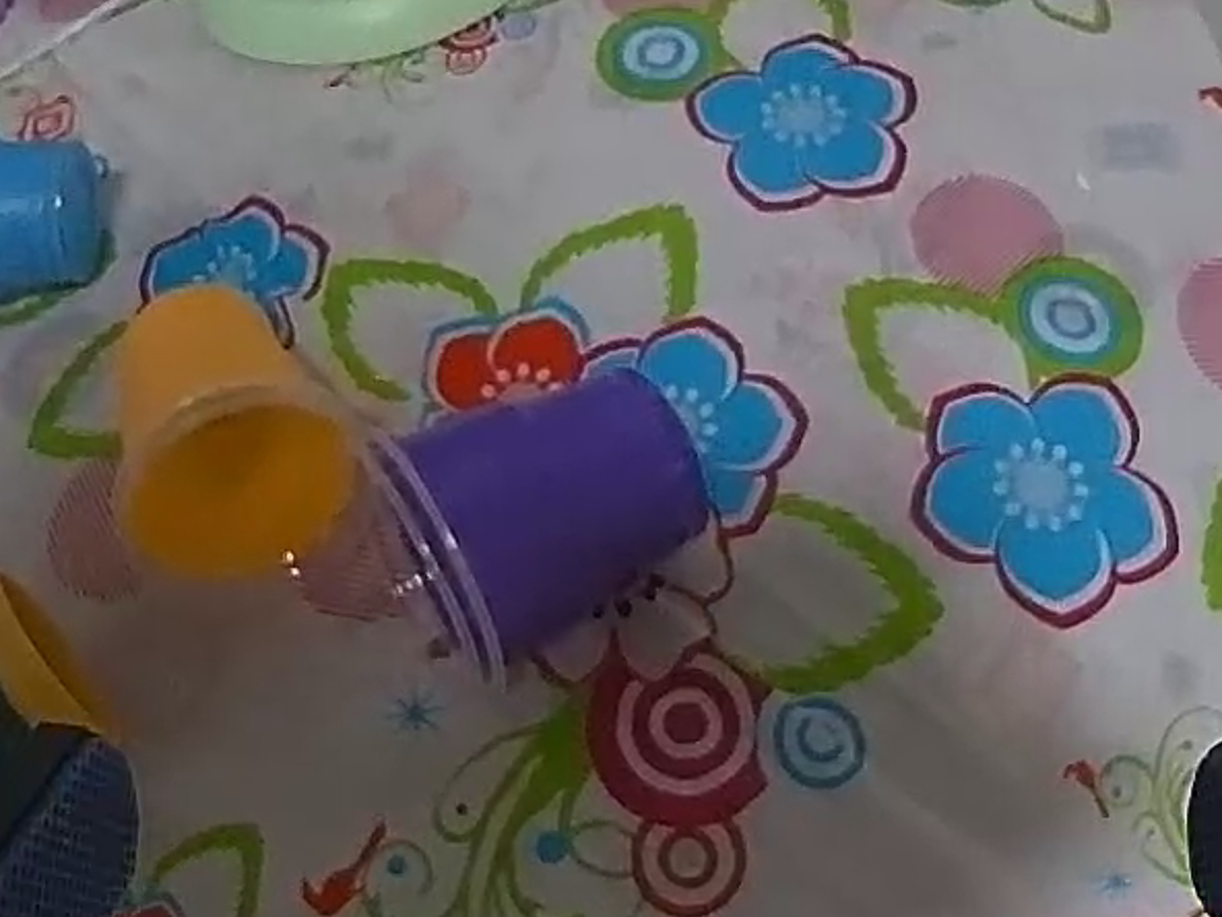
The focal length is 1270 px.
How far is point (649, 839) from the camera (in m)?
0.32
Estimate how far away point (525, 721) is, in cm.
33.9
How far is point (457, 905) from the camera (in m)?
0.31
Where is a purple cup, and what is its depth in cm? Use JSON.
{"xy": [537, 507], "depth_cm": 30.9}
